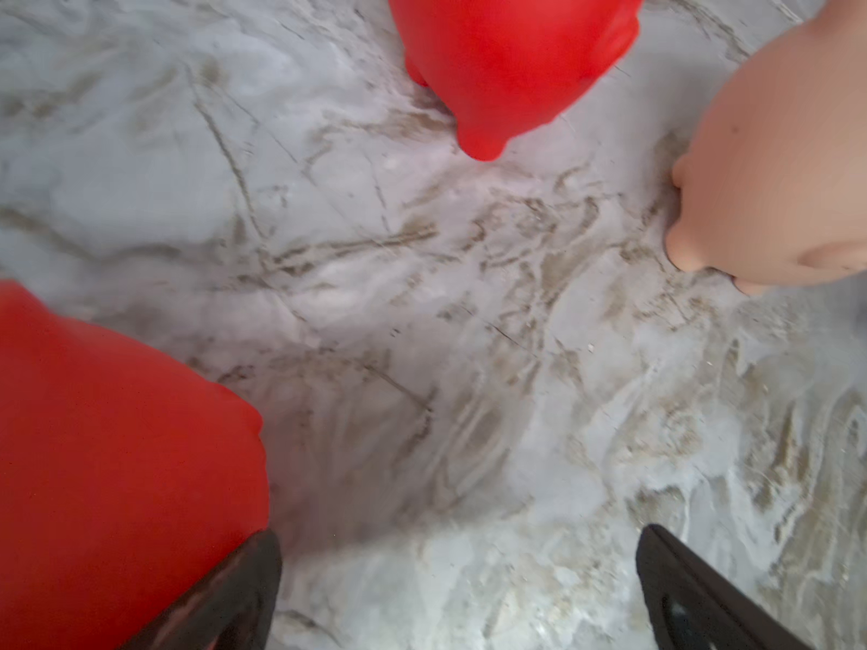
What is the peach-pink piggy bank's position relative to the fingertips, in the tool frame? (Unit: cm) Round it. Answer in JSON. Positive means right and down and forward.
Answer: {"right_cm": 15, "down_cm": -8, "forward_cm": 10}
